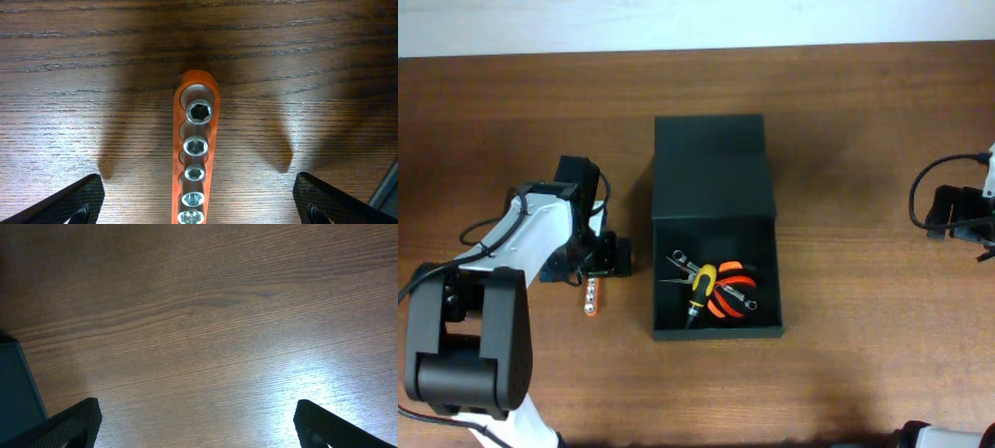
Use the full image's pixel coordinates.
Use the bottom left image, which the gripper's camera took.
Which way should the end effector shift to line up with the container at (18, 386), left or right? That's left.
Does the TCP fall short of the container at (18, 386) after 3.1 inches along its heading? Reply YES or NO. YES
